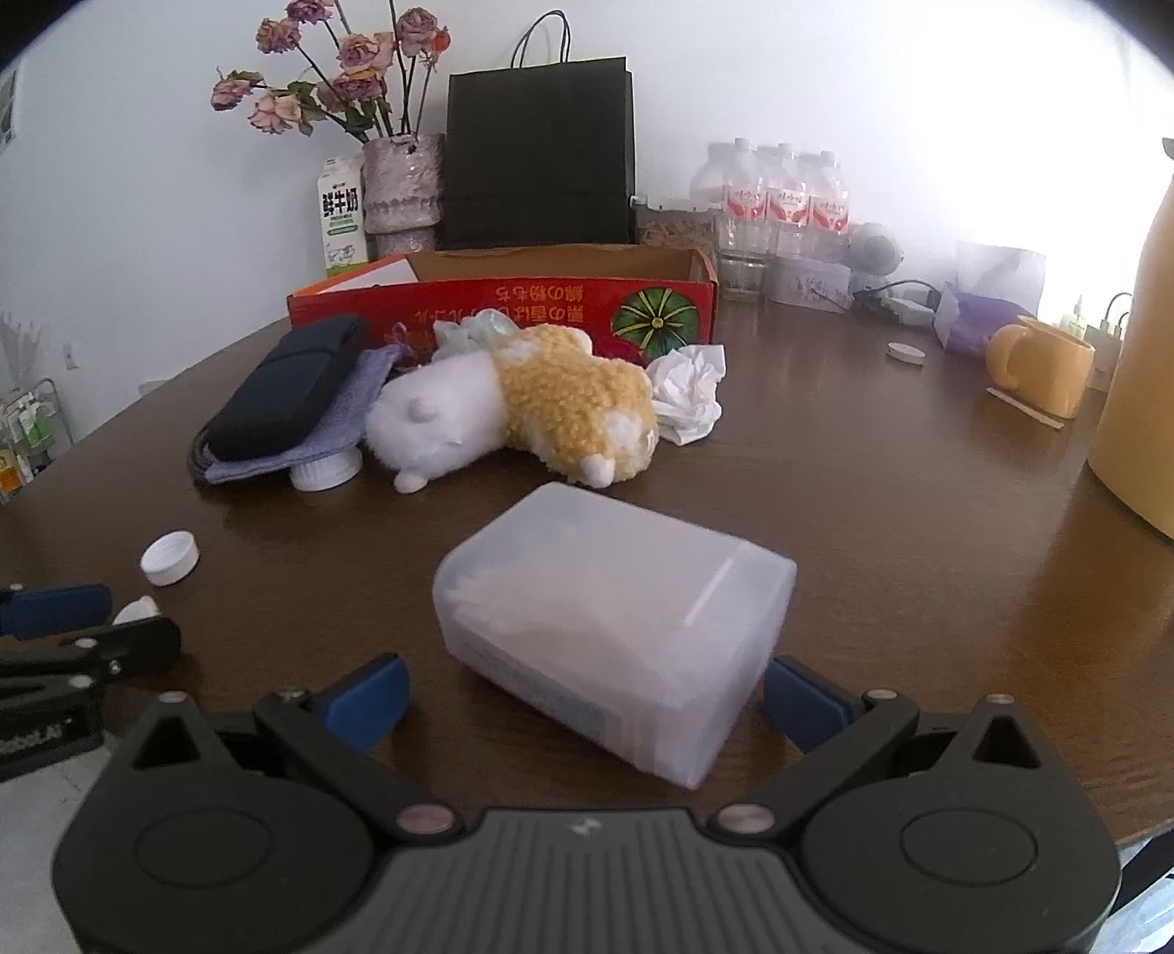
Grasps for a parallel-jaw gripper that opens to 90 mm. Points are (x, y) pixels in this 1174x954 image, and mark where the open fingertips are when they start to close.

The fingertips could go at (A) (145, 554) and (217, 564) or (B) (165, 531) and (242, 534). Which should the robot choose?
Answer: A

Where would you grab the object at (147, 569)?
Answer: [[131, 591], [216, 538]]

